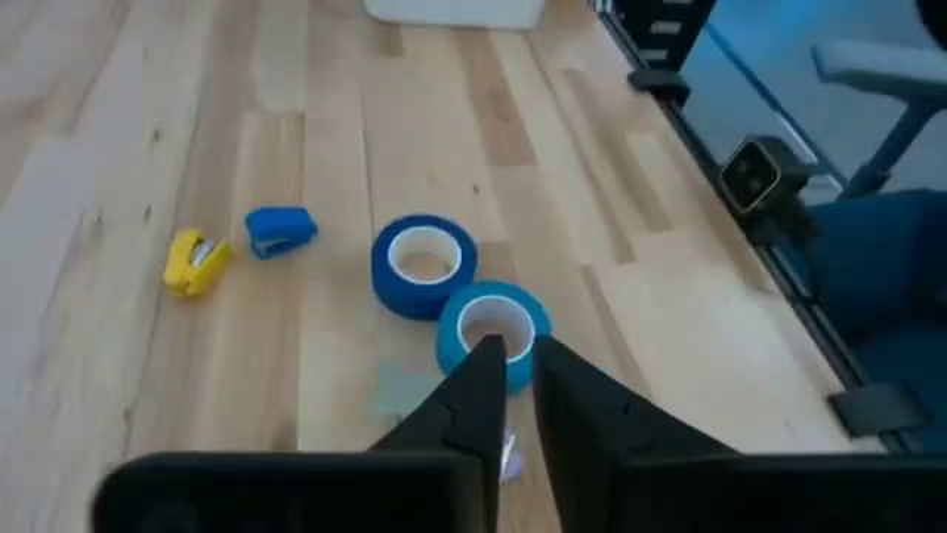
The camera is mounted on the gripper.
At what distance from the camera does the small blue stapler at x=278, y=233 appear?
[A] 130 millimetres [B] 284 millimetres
B

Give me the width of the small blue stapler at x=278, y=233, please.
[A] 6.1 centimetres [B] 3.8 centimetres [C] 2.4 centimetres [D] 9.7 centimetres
B

